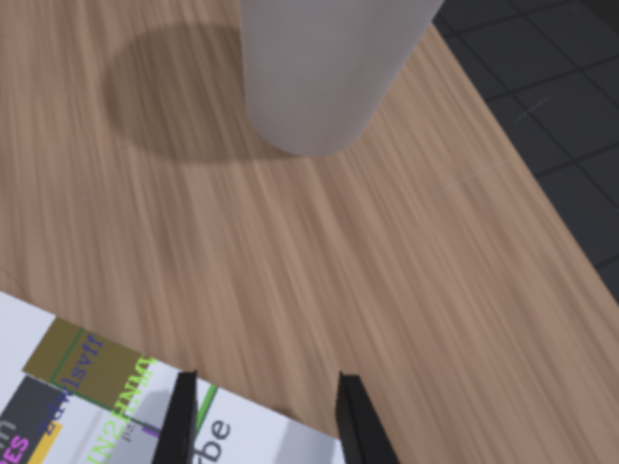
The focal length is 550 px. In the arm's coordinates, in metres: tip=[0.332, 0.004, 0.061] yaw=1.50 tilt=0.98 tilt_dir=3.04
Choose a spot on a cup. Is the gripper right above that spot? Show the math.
Cup: pixel (338, 18)
Where the gripper would land if lowered vertically: (259, 409)
Error right in the picture ≈ 0.016 m
Error up in the picture ≈ 0.098 m
Picture right, in the arm's axes = (cos(yaw), sin(yaw)) = (cos(1.50), sin(1.50)) = (0.071, 0.997)
Picture up, in the arm's axes = (-sin(yaw), cos(yaw)) = (-0.997, 0.071)
Move = error right · picture right + error up · picture up = 0.016 · (0.071, 0.997) + 0.098 · (-0.997, 0.071) = (-0.097, 0.023) m
Goal = tip + move = (0.332, 0.004) + (-0.097, 0.023) = (0.235, 0.027) m
Distance to move = √((-0.097)² + 0.023²) = 0.100 m
Lined up (within 0.02 m)? 0.100 ≥ 0.02, so no
